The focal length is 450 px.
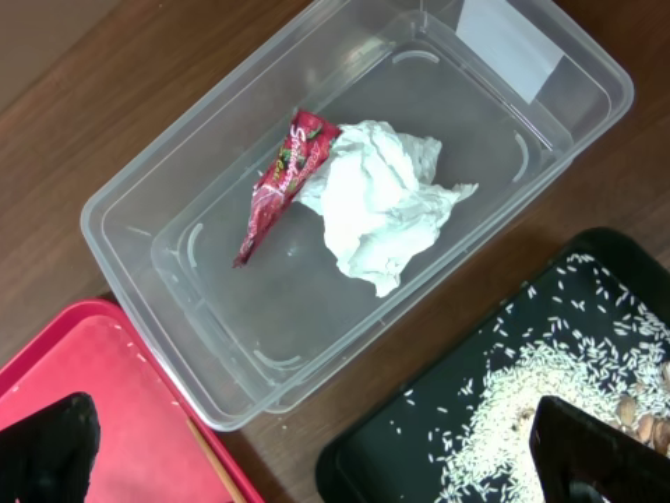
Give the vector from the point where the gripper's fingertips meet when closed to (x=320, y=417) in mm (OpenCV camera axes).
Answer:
(-7, 95, 261)

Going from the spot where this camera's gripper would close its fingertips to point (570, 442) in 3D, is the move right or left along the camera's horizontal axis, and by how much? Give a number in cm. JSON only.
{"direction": "right", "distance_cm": 4.7}

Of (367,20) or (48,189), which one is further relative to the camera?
(48,189)

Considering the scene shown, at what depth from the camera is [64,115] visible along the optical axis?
44.2 cm

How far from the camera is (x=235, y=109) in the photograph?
33.1cm

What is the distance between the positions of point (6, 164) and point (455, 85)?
443 millimetres

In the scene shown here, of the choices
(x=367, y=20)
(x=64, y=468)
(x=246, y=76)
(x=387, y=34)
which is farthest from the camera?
(x=387, y=34)

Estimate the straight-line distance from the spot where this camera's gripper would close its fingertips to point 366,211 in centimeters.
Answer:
25.1

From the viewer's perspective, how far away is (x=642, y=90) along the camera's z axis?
365mm

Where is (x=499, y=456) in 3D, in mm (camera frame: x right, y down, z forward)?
(119, 149, 333)

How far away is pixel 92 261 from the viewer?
409 millimetres

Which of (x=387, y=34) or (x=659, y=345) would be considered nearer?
(x=659, y=345)

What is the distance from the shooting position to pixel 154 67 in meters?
0.436

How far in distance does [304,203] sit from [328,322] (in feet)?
0.318

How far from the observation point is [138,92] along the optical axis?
1.422 feet

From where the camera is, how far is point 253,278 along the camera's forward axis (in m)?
0.378

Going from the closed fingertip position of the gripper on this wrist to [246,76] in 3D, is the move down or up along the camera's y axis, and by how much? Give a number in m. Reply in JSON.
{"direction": "up", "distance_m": 0.155}

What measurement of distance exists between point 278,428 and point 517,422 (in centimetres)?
18.0

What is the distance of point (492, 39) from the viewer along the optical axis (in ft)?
1.089

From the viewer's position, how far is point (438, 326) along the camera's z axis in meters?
0.355

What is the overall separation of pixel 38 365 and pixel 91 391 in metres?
0.060

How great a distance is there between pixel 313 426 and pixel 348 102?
0.271 meters

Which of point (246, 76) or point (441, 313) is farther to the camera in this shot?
point (441, 313)

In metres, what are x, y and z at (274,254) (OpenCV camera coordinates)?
(-0.051, 0.003, 0.379)

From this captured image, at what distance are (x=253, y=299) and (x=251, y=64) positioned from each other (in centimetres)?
18.2

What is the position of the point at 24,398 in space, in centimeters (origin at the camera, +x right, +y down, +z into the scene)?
(-27.8, 13.2, 39.1)

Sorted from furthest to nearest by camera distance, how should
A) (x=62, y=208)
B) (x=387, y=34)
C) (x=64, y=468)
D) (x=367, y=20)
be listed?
1. (x=62, y=208)
2. (x=387, y=34)
3. (x=367, y=20)
4. (x=64, y=468)
